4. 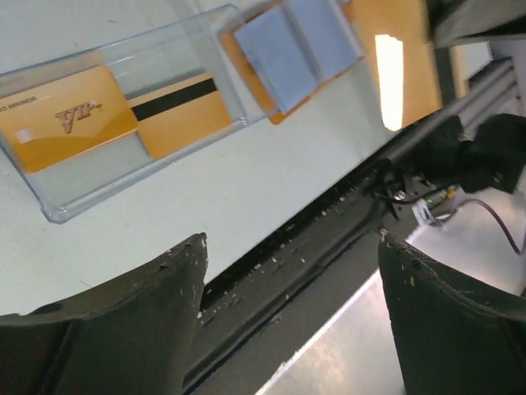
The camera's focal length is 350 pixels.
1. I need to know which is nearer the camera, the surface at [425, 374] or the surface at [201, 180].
surface at [425, 374]
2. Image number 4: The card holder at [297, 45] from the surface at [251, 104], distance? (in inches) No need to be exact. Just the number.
3
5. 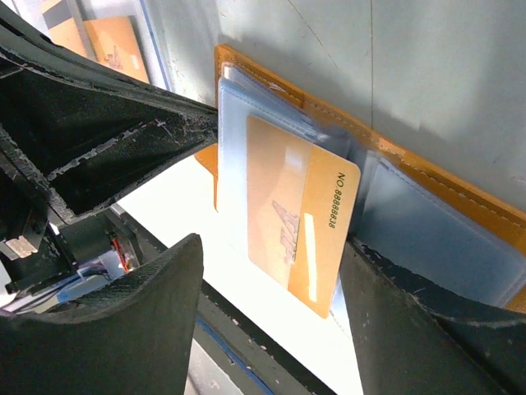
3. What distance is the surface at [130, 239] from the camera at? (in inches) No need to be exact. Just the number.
18
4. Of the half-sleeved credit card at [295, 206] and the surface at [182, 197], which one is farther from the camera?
surface at [182, 197]
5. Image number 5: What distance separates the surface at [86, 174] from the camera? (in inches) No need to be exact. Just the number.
6
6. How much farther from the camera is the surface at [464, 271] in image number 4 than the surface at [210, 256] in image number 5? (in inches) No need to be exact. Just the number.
11
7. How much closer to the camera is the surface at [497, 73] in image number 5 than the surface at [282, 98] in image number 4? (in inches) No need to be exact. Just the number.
12
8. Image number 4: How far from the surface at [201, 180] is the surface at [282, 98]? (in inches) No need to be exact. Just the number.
5
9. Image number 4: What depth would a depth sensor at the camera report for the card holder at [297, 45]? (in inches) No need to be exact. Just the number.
15
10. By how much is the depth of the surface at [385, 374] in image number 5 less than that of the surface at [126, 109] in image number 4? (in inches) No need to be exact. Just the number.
9
